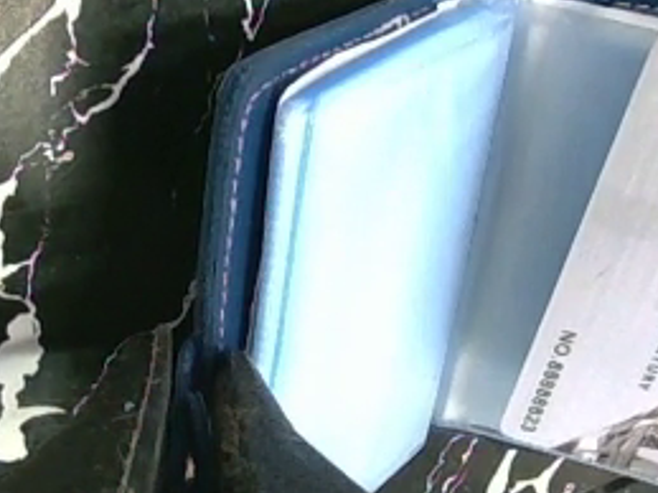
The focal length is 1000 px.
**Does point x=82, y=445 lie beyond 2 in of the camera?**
yes

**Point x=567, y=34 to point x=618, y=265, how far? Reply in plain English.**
Point x=567, y=34 and point x=618, y=265 sit about 1.6 in from each other.

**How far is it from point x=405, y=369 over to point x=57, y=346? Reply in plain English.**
The direct distance between point x=405, y=369 and point x=57, y=346 works out to 2.5 in.

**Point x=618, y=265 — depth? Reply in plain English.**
The distance between the lens and point x=618, y=265 is 7.2 in.

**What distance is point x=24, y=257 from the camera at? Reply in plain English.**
From the lens, point x=24, y=257 is about 5.6 in away.

